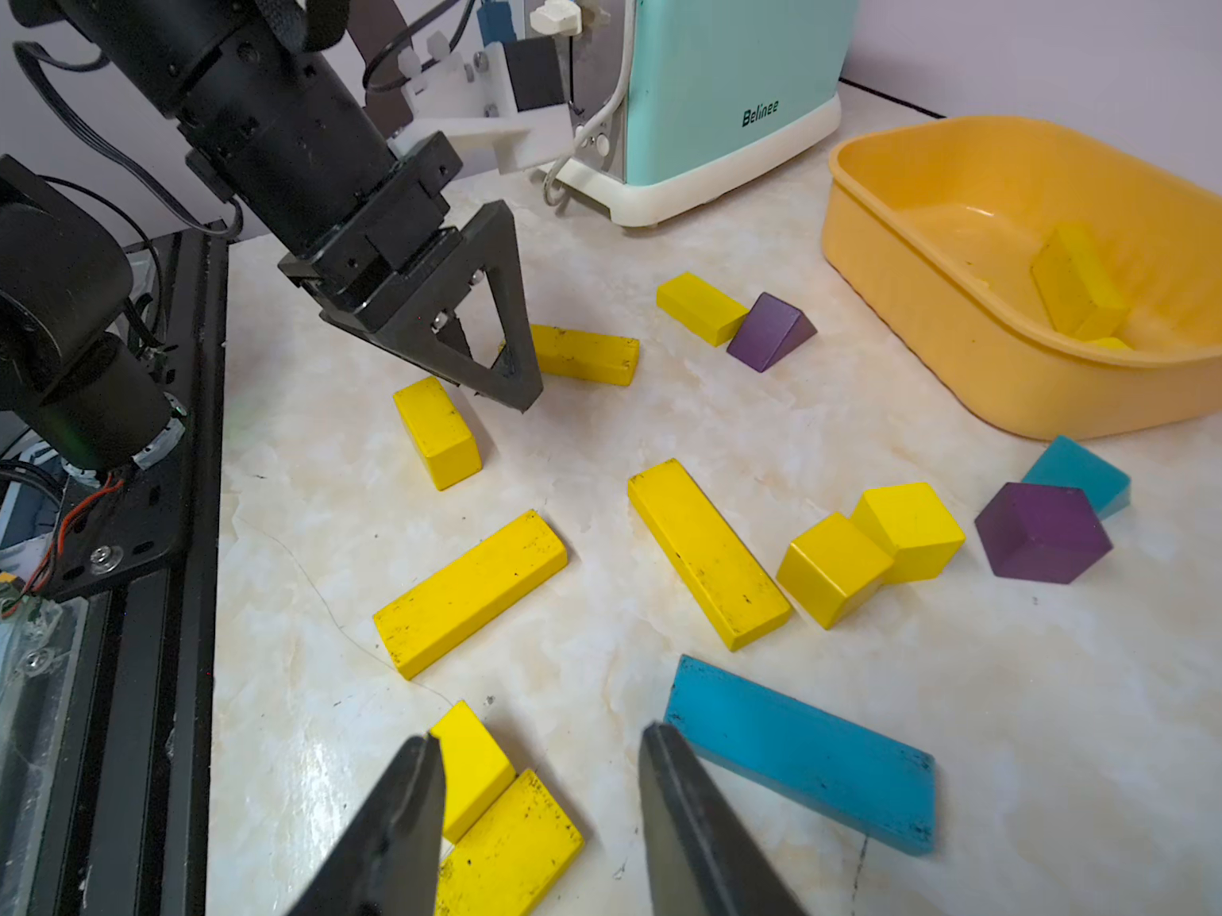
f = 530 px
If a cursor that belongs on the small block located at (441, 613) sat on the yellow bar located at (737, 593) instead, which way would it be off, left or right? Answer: Right
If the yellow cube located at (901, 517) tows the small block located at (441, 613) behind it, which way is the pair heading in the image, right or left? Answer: Right
